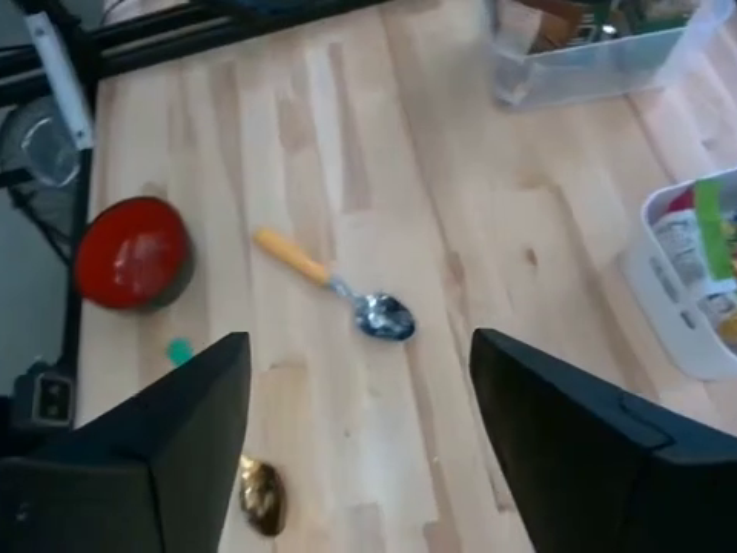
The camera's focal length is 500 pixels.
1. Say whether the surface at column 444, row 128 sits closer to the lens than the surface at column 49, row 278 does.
Yes.
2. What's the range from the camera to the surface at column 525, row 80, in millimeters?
Approximately 482 millimeters.
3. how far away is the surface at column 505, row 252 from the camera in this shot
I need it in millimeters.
Approximately 468 millimeters.
